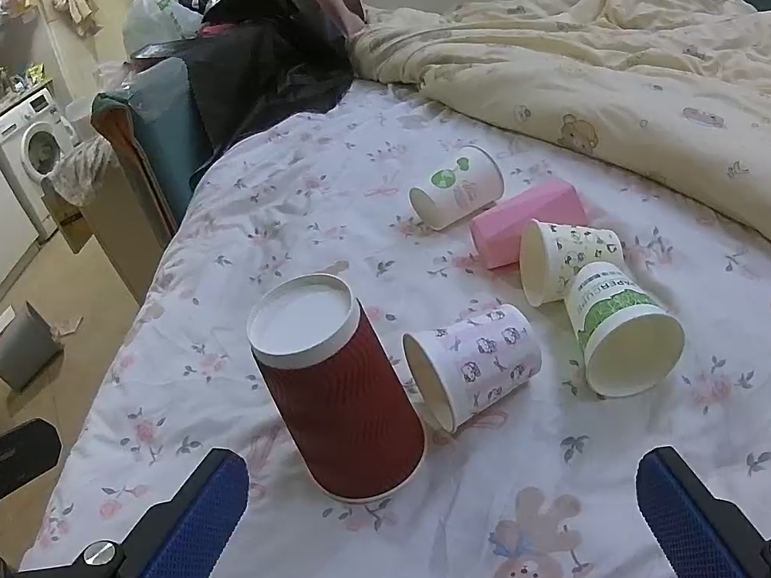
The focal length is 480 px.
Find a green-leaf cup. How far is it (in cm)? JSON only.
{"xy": [456, 185], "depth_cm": 45.4}
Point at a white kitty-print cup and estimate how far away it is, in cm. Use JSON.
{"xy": [473, 363], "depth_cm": 27.5}
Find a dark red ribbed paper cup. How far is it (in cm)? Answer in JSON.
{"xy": [337, 398], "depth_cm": 22.9}
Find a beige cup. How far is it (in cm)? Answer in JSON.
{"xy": [565, 260], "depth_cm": 34.4}
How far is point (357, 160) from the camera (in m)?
0.610
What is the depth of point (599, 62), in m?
0.672
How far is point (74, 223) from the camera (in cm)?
86.0
